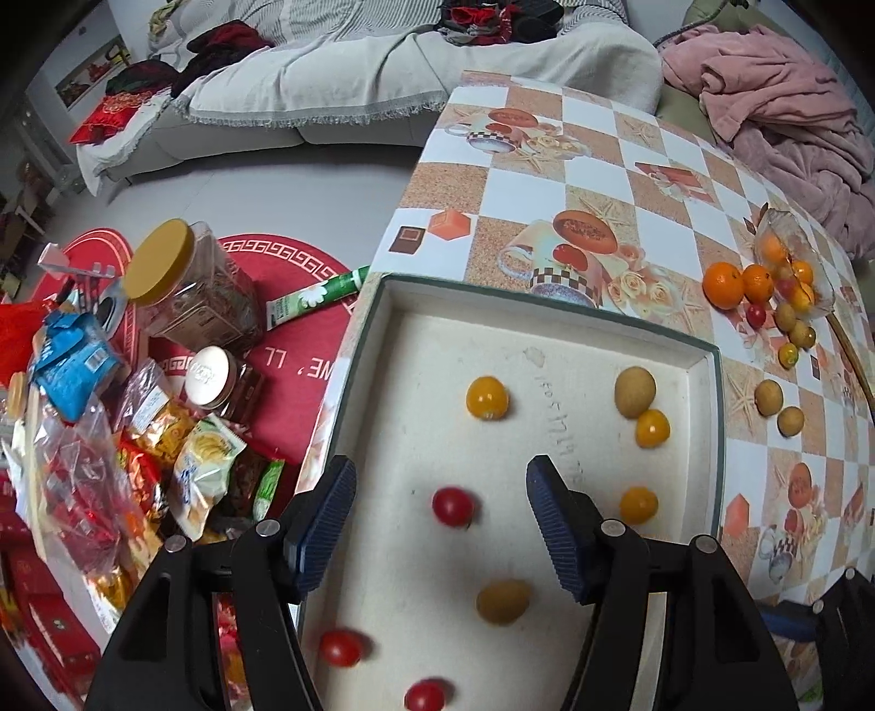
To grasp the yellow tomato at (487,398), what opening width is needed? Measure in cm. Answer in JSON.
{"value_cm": 2.3}
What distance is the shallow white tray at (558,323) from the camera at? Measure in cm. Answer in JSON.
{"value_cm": 18.2}
